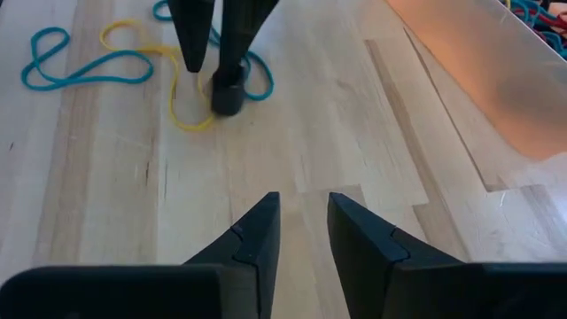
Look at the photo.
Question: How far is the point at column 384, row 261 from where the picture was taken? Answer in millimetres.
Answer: It's roughly 64 mm from the lens.

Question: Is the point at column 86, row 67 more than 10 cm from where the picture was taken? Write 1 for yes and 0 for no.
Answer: 1

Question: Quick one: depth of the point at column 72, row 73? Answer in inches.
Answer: It's 8.9 in away.

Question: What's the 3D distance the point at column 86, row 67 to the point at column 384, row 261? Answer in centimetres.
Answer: I get 26.2 cm.

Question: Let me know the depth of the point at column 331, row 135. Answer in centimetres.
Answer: Maybe 21.4 cm.

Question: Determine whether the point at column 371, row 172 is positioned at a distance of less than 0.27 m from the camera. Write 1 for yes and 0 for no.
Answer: 1

